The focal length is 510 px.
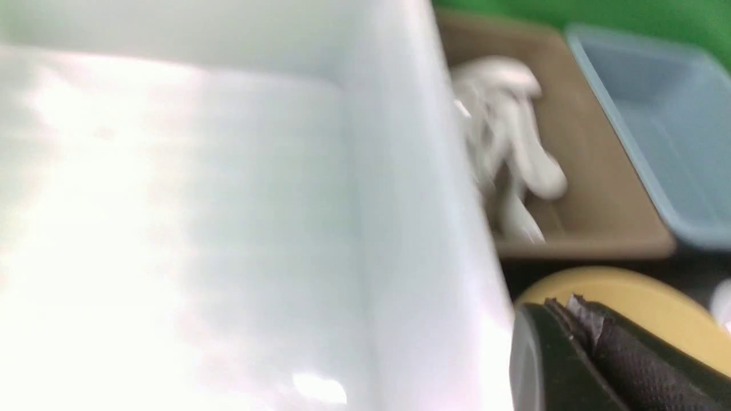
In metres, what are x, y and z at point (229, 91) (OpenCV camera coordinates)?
(-0.137, -0.119, 0.510)

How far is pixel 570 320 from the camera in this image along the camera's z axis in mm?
105

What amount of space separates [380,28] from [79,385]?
1.122 feet

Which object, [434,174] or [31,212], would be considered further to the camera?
[31,212]

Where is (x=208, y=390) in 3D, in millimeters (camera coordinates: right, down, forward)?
(-110, 122, 354)

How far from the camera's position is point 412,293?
326 millimetres

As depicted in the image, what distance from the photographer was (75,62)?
0.481 metres

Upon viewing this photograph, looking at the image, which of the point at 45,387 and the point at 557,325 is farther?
the point at 45,387

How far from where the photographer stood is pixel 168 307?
37.7 cm

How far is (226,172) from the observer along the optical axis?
1.494 ft

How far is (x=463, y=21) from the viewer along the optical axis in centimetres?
54.0

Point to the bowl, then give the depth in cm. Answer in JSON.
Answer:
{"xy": [645, 302], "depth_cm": 42.0}

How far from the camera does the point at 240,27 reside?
47.5cm

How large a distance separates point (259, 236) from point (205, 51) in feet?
0.648

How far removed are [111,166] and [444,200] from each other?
28.8 centimetres

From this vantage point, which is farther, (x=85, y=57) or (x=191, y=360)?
(x=85, y=57)

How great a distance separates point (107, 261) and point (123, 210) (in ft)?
0.150

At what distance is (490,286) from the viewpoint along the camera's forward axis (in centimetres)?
28.7
